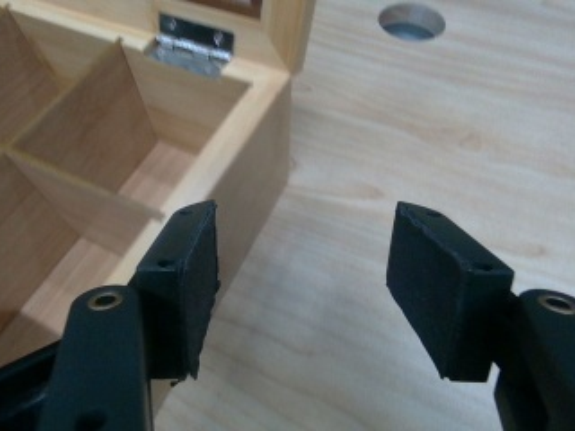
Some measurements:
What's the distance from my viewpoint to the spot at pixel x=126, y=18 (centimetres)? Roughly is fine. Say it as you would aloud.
Seventeen centimetres

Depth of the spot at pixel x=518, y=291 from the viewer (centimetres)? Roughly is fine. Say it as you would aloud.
Nineteen centimetres

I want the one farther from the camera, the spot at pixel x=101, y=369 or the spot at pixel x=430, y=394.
The spot at pixel x=430, y=394

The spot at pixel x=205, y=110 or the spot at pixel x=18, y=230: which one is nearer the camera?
The spot at pixel x=18, y=230

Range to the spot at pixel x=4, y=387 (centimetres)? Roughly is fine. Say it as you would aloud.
Six centimetres

